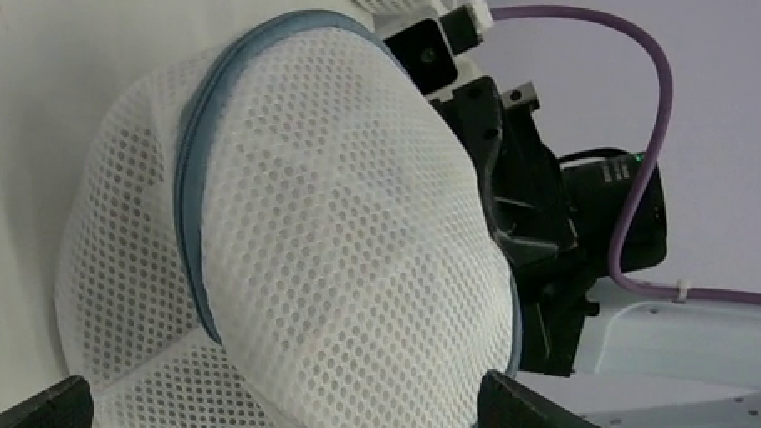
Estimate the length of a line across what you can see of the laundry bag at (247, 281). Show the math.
True span: about 16.0 cm
Edges: (63, 345), (479, 202)
Apparent span = sqrt((479 - 63)^2 + (345 - 202)^2) = 440 px
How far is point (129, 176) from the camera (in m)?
0.209
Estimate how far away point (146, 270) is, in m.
0.215
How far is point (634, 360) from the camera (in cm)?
43.2
